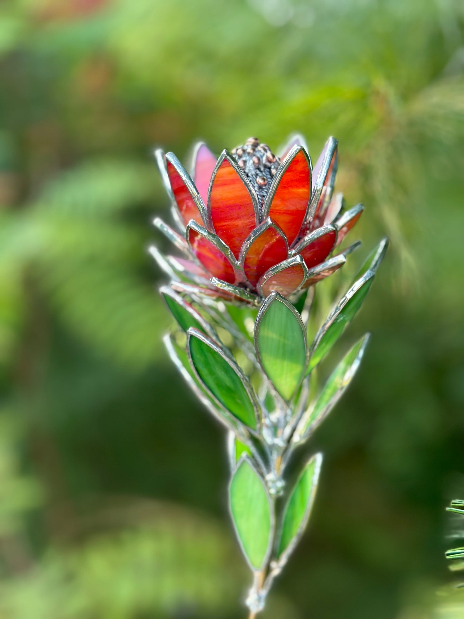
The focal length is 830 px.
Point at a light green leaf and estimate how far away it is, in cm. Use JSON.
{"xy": [298, 507], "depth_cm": 42.0}
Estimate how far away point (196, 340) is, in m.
0.383
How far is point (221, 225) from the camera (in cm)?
38.3
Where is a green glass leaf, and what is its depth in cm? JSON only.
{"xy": [252, 513], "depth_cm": 41.8}
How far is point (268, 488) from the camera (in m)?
0.417
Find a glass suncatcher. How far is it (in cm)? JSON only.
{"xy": [261, 321], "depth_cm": 37.6}
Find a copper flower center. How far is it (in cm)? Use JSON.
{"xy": [257, 165], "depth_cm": 39.9}
